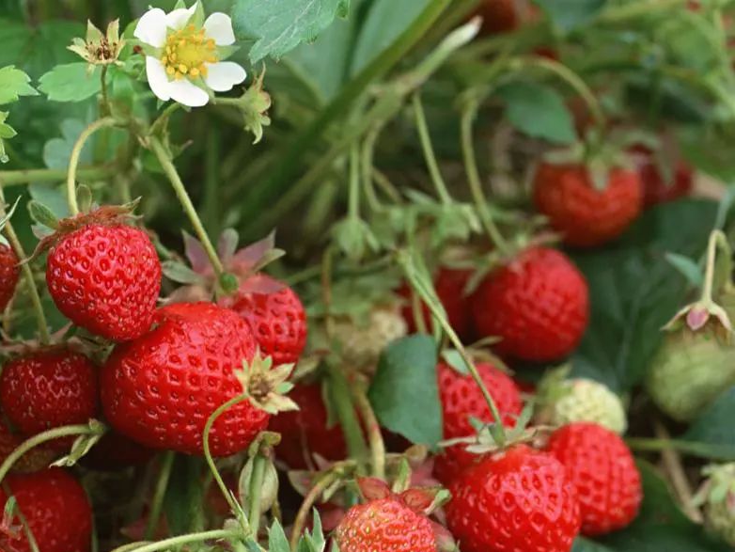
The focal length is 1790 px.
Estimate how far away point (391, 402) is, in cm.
51.2
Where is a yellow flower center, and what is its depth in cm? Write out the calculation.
Location: (188, 53)
Edges: (167, 75), (206, 32)
Size in the image = sqrt((206 - 167)^2 + (75 - 32)^2) = 58 px
Actual size: about 1.5 cm
Distance = focal length * actual size / size in the image = 1790 * 1.5 / 58 = 46.3 cm
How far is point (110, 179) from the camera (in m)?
0.49
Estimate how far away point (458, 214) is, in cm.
55.7
